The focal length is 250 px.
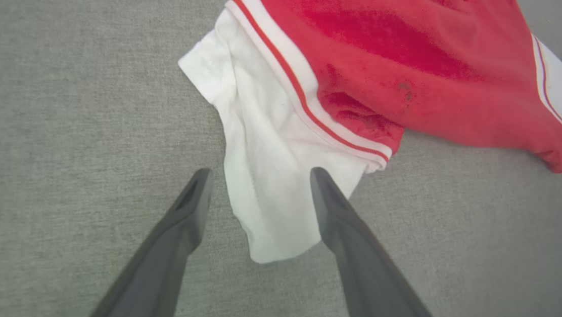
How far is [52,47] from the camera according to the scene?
0.140 metres

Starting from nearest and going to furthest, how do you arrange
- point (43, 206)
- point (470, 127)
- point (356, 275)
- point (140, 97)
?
point (356, 275), point (43, 206), point (140, 97), point (470, 127)

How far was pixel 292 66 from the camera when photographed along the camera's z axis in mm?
139

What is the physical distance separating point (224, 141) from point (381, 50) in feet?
0.372

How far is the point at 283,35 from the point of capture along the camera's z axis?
0.453 ft

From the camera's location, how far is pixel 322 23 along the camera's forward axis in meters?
0.148

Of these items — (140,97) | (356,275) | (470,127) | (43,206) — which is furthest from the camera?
(470,127)

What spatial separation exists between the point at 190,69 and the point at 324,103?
0.088 meters

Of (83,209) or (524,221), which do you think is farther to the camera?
(524,221)

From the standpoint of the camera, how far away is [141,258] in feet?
0.209

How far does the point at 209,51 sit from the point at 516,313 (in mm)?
316

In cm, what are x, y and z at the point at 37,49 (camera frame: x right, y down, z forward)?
(-14.8, -6.6, 13.8)

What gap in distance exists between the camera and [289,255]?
142 mm

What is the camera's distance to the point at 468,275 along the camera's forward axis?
0.189m

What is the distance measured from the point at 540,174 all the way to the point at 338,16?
0.826 ft

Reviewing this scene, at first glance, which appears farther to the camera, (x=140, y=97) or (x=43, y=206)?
(x=140, y=97)

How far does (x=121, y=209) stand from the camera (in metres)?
0.128

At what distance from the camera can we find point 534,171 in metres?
0.234

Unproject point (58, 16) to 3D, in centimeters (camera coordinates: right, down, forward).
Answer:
(-14.3, -9.1, 14.7)

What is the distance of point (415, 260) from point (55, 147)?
234 millimetres

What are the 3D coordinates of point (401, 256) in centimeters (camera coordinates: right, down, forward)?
(8.2, 6.7, 17.2)

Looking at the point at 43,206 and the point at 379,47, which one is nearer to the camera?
the point at 43,206

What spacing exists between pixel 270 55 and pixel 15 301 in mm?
177
